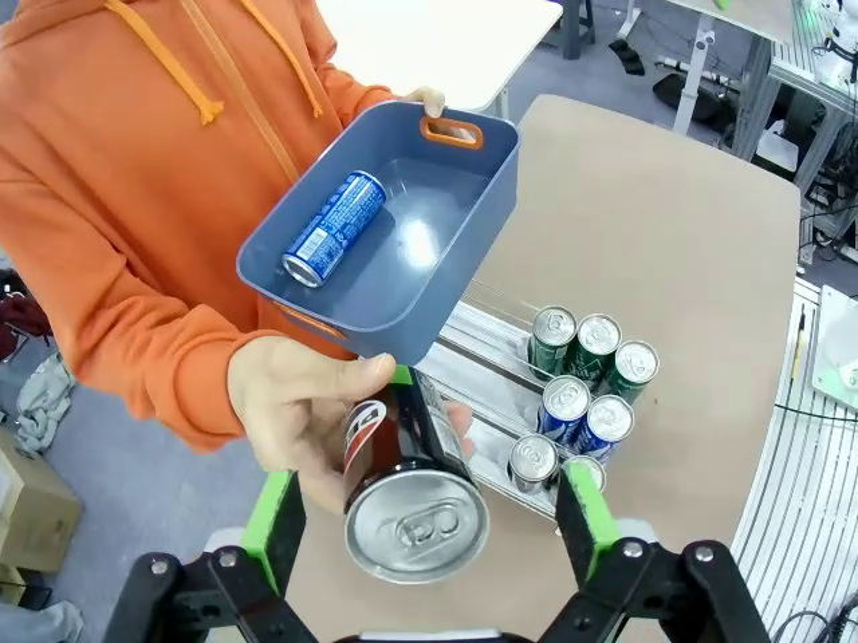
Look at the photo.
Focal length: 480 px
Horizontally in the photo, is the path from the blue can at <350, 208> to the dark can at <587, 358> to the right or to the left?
right
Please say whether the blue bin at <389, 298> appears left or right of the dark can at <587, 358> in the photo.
left
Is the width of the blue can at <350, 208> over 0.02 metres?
Yes.
